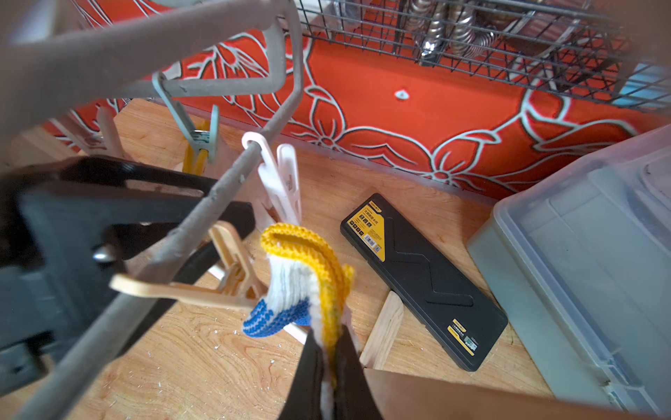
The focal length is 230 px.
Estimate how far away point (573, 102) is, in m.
0.284
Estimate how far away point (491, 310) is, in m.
0.318
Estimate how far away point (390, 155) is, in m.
0.451
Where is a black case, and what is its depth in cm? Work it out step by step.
Location: (421, 277)
Edge pixels: (402, 301), (449, 260)
Span in the image = √((449 - 402)² + (301 - 260)²) = 62 px
Physical span ≈ 9.3 cm
Distance from the camera = focal length × physical span / span in the image = 230 × 9.3 / 62 = 34.5 cm
